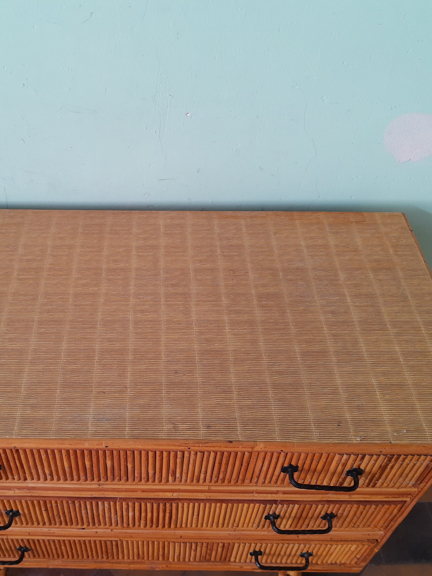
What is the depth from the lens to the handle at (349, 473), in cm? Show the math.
Edges: (280, 468), (363, 473)
Real size across the line of sight: about 13.5 cm
Apparent size = sqrt((363 - 280)^2 + (473 - 468)^2) = 83 px
Focal length: about 580 px
Depth = focal length * real size / apparent size = 580 * 13.5 / 83 = 94.3 cm
